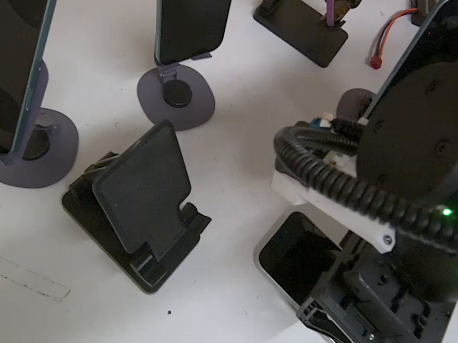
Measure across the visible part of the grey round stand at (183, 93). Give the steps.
Real size ~ 8.1 cm
Opposite edges: (143, 111), (207, 83)
Size in the image = sqrt((207 - 143)**2 + (111 - 83)**2) = 70 px
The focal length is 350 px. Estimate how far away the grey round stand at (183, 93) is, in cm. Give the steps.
Depth = focal length * real size / size in the image = 350 * 8.1 / 70 = 40.5 cm
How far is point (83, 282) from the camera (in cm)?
29.5
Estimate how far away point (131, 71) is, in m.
0.392
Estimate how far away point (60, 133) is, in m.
0.345
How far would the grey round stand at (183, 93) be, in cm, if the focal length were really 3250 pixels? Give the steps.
Depth = focal length * real size / size in the image = 3250 * 8.1 / 70 = 376.1 cm
